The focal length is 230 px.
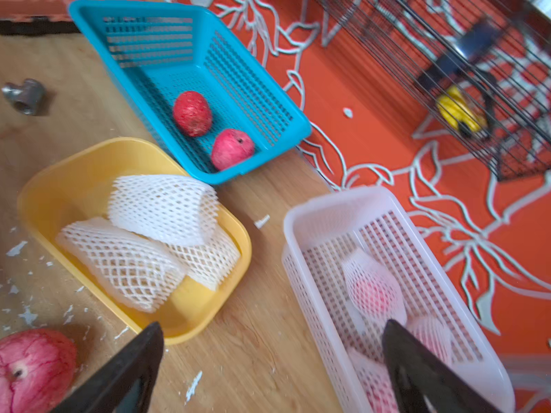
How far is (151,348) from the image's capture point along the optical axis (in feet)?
0.289

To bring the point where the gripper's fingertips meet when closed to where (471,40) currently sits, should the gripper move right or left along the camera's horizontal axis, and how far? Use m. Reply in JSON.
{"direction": "right", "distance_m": 0.193}

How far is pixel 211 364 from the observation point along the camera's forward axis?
0.974ft

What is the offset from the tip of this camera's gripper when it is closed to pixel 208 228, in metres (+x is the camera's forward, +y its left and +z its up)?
(0.184, 0.081, 0.024)

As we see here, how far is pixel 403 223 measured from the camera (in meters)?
0.430

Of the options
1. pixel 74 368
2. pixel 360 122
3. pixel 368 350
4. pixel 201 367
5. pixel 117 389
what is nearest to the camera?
pixel 117 389

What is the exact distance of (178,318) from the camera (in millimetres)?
300

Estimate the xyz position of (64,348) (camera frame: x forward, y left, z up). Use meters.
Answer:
(0.218, 0.198, -0.125)

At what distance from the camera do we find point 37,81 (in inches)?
13.44

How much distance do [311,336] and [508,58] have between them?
45.2 cm

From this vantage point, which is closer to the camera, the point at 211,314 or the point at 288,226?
the point at 211,314

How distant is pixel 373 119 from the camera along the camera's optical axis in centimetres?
45.5

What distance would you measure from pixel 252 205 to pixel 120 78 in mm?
264

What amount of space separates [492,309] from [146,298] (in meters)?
0.616

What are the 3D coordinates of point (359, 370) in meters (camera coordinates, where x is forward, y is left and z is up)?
(0.315, -0.112, -0.205)

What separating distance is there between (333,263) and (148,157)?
14.05 inches

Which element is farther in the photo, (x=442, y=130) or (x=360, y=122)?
(x=360, y=122)

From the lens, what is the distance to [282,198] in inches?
18.62

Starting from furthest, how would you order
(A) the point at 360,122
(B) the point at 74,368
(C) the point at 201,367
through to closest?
(A) the point at 360,122 > (C) the point at 201,367 > (B) the point at 74,368

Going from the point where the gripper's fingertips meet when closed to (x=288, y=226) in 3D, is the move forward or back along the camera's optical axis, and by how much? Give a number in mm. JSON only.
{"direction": "forward", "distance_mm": 216}

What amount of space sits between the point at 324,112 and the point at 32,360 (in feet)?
1.788

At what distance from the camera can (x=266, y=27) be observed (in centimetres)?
50.8

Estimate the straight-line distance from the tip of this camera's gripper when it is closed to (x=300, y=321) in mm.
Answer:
303

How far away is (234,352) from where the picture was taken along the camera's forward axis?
313 millimetres

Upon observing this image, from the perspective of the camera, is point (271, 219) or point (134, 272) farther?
point (271, 219)

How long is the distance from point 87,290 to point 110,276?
62mm

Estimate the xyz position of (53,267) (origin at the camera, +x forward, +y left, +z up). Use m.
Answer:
(0.275, 0.264, -0.067)
